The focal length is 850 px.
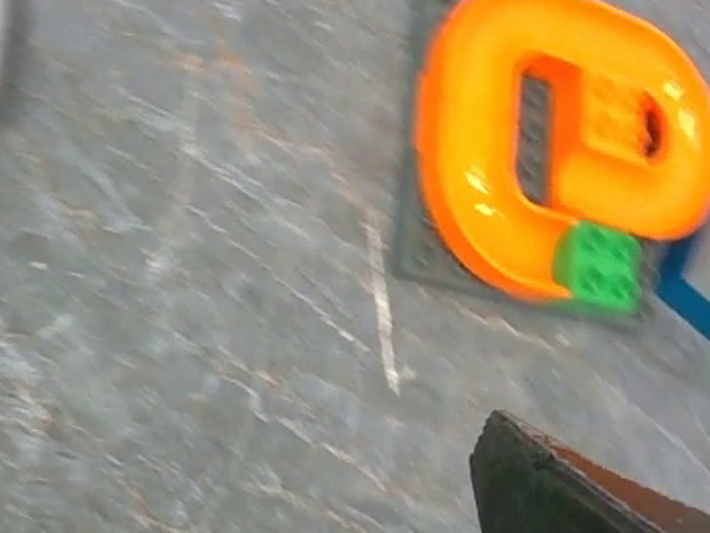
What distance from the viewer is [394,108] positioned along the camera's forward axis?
348 mm

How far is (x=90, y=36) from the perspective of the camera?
28.9 centimetres

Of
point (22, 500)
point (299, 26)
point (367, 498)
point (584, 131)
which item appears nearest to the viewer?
point (22, 500)

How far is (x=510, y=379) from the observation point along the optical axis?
0.351 m

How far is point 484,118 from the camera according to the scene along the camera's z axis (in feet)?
1.096

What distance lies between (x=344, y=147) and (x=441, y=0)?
0.251 feet

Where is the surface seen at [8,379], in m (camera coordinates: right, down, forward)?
(-0.109, 0.035, 0.253)

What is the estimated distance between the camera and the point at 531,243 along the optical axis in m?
0.340

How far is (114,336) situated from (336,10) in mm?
160

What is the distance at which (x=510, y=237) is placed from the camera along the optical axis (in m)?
0.334

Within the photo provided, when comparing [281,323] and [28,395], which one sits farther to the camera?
[281,323]

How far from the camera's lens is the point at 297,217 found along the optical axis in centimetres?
31.6

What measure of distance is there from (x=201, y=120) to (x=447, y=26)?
0.346ft

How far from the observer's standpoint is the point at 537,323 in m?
0.364

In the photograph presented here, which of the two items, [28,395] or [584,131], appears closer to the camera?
[28,395]

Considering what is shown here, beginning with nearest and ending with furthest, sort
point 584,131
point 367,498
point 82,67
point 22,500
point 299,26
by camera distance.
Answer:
point 22,500 → point 82,67 → point 367,498 → point 299,26 → point 584,131

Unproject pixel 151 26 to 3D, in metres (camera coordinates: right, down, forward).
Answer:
(-0.073, -0.086, 0.301)

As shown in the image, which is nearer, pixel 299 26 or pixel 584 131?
pixel 299 26

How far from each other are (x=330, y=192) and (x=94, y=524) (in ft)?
0.489

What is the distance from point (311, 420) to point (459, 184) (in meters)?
0.103

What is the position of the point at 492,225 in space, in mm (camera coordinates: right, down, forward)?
(50, -15, 330)

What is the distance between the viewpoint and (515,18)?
352mm

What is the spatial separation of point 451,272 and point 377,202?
0.130 ft
